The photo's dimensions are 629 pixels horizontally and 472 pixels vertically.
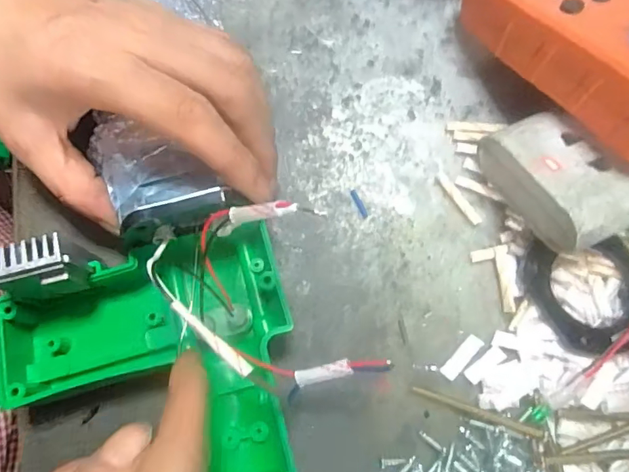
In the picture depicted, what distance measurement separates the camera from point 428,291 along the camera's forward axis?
0.220 m

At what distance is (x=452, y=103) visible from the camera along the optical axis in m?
0.240

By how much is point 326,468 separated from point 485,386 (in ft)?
0.253

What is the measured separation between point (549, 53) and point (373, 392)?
161 millimetres

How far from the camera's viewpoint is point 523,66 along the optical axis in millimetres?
214

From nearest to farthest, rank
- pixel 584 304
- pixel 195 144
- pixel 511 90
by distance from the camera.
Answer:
pixel 195 144 → pixel 584 304 → pixel 511 90

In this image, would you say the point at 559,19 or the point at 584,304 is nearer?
the point at 559,19

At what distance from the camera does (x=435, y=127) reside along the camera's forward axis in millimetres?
238

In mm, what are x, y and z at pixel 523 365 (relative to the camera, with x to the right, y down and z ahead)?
(92, 57, 210)

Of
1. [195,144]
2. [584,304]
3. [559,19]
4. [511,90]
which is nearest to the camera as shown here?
[195,144]

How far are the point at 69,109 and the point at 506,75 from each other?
0.674ft

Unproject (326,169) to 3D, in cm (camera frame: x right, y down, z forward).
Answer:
(0.6, -3.3, 23.1)

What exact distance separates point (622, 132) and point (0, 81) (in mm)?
234

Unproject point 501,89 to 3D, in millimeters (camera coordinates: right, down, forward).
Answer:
(94, -74, 242)

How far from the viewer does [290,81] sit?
0.241 m

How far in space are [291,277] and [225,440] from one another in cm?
7.5

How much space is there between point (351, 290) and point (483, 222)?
7.2 centimetres

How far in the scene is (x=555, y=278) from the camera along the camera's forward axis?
215mm

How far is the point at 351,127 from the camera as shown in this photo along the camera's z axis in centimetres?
23.6

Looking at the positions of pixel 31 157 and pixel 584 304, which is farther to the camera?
pixel 584 304

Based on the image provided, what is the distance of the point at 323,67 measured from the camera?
0.797 feet

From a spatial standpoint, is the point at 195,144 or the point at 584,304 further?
the point at 584,304

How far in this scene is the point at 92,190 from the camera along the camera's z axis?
0.189 meters
